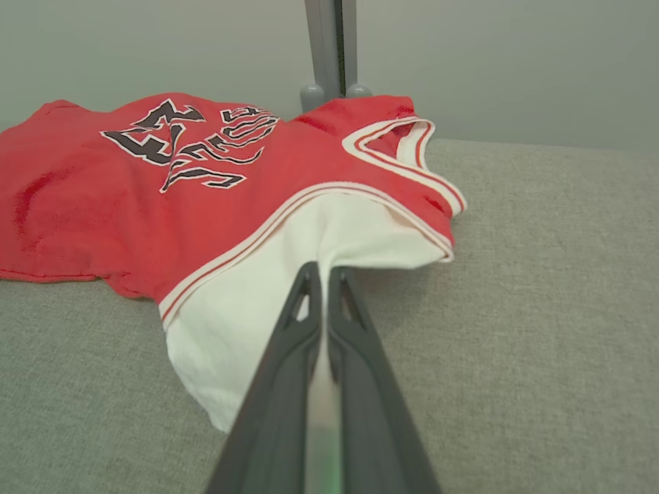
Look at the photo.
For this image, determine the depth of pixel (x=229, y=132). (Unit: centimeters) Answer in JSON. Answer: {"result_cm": 26.2}
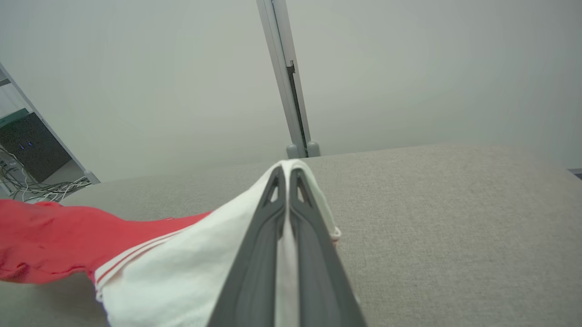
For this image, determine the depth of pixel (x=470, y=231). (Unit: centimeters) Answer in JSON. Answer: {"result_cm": 24.5}
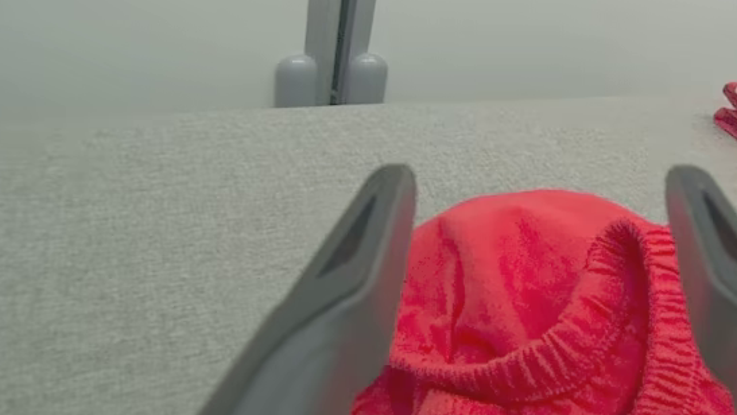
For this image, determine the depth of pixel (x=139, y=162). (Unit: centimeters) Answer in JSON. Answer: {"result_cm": 34.5}
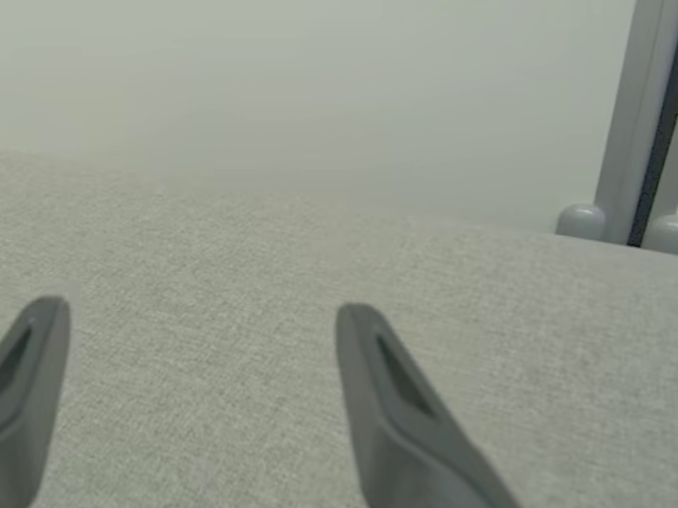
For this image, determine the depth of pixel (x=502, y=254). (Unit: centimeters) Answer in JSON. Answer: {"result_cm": 37.5}
